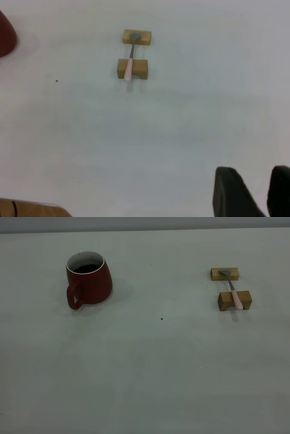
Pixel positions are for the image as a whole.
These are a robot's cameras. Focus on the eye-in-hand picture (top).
The estimated depth of the point at column 182, row 101 from the camera is 543 mm.
Of the point at column 184, row 83 and the point at column 262, row 14, the one in front from the camera's view is the point at column 184, row 83.
The actual distance between the spoon at column 129, row 69 and the point at column 262, row 14 is close to 367 mm.
The spoon at column 129, row 69 sits 543 mm from the camera.
The point at column 143, row 105 sits 539 mm from the camera.
Checking the point at column 242, row 55 against the point at column 157, row 134, the one with less depth is the point at column 157, row 134.
